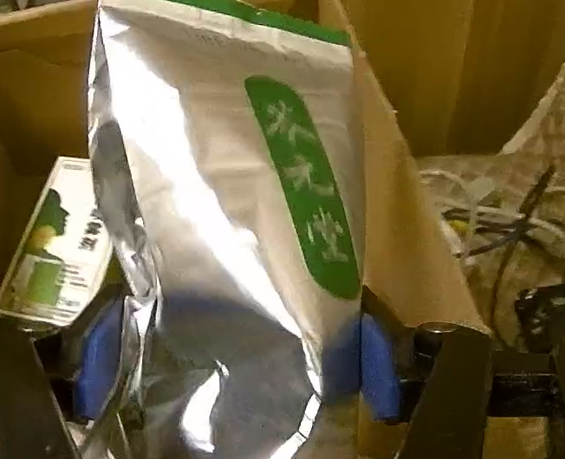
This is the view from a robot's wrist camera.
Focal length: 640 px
Work out which of point (306, 438) and point (123, 81) is closer to the camera. Answer in a sentence.
Answer: Point (306, 438) is nearer the lens.
Compute the depth of point (200, 221) in camera coordinates. In mm, please. Roughly is fine. Answer in a sentence.
Answer: Its depth is about 119 millimeters.
What depth does the camera see point (289, 234) at, in mm? Roughly is fine. Answer in a sentence.
Answer: Its depth is about 119 millimeters.
Could you estimate how far point (157, 83) is from the camera, in mm? Roughly is fine. Tell me briefly.
Answer: Close to 133 millimeters.
Between point (123, 81) and point (306, 438), what's the distance, in mm? Roughly is fine. Tell me briefly.
Answer: roughly 83 millimeters
What's the camera depth reading for point (263, 136), in mm? Roughly is fine. Tell me briefly.
Answer: Somewhere near 131 millimeters.
At what distance from the camera does point (133, 397) appear, in mm? Roughly is fine. Tell me briefly.
Answer: 116 millimeters from the camera.
